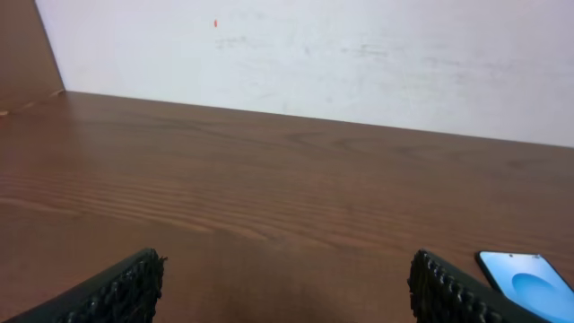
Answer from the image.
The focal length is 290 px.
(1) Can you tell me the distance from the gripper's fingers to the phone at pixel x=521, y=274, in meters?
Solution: 0.327 meters
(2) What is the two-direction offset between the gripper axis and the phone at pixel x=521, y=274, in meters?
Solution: right 0.241 meters, down 0.164 meters
